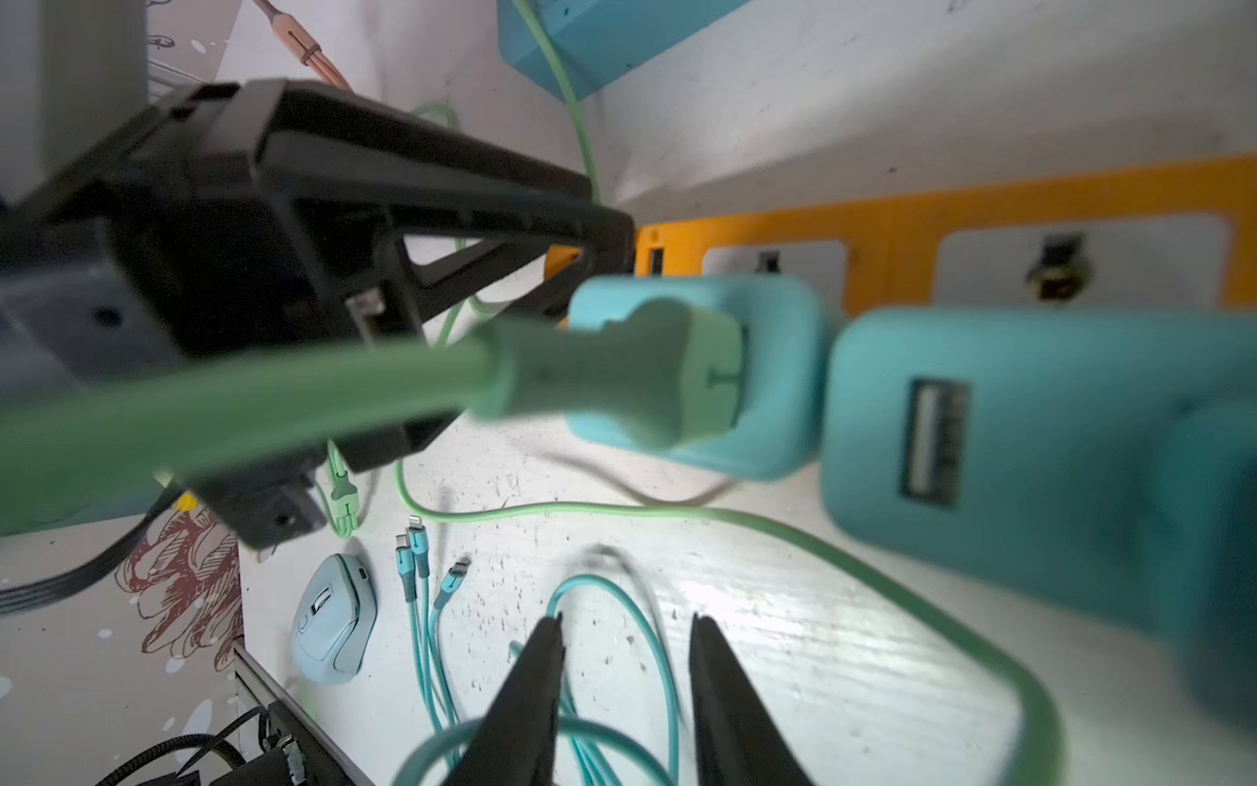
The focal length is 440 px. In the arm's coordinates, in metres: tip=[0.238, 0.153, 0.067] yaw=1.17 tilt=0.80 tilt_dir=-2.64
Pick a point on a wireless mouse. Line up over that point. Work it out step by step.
Wireless mouse: pixel (334, 620)
Spot straight below the gripper: (744, 559)
Error right in the picture: about -0.285 m
Error up in the picture: about -0.100 m
Picture right, in the arm's axes = (cos(yaw), sin(yaw)) = (cos(1.17), sin(1.17)) = (0.390, 0.921)
Picture up, in the arm's axes = (-sin(yaw), cos(yaw)) = (-0.921, 0.390)
Move = error right * picture right + error up * picture up = -0.285 * (0.390, 0.921) + (-0.100) * (-0.921, 0.390) = (-0.019, -0.301) m
New position = tip + move = (0.238, 0.153) + (-0.019, -0.301) = (0.219, -0.148) m
Distance to move = sqrt((-0.019)^2 + (-0.301)^2) = 0.302 m
Lined up already (within 0.02 m)? 0.302 >= 0.02, so no
